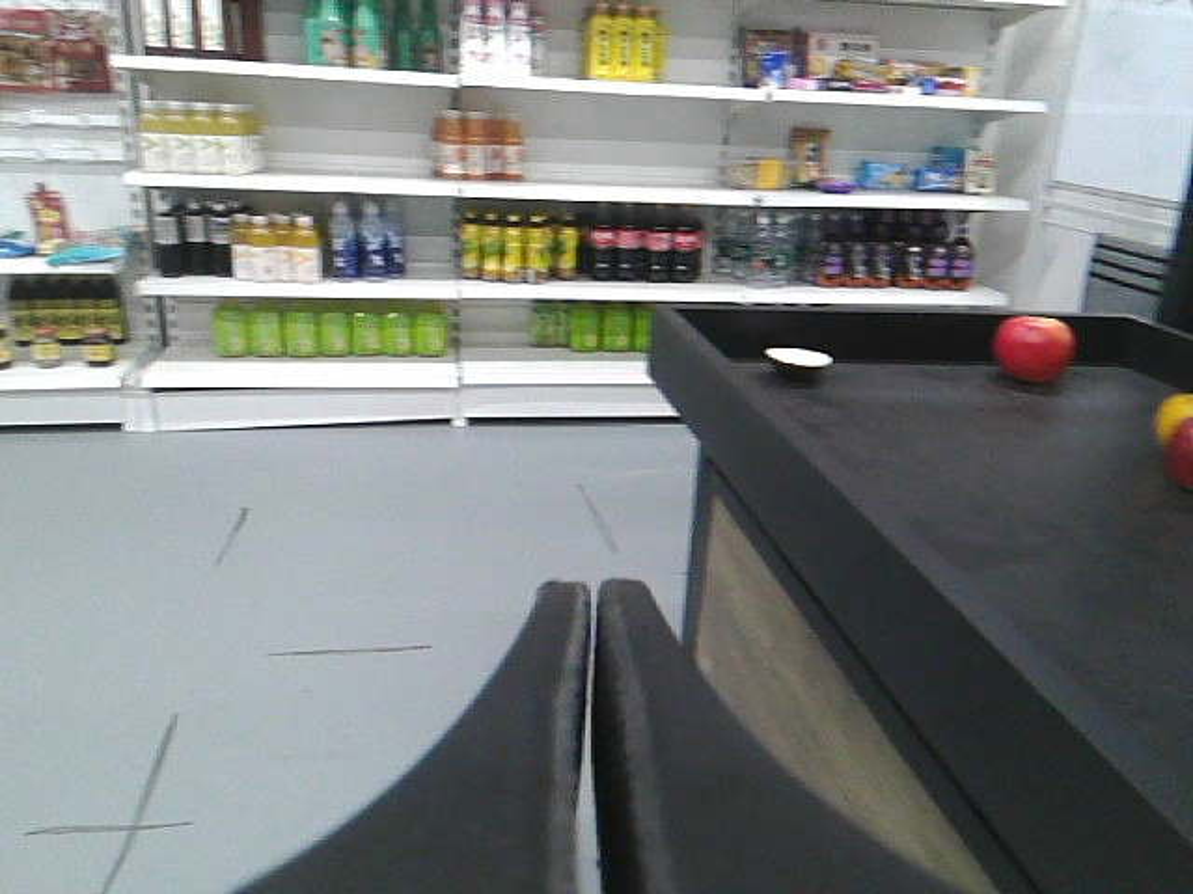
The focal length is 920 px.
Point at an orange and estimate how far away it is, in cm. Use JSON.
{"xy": [1175, 408], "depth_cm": 98.8}
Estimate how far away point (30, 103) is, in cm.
265.0
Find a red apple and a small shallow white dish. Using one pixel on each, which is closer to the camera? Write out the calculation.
Red apple: at (1033, 345), depth: about 120.9 cm
Small shallow white dish: at (802, 364), depth: about 91.0 cm
Comparison: 91.0 < 120.9
Answer: small shallow white dish
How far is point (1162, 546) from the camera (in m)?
0.798
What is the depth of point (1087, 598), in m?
0.708
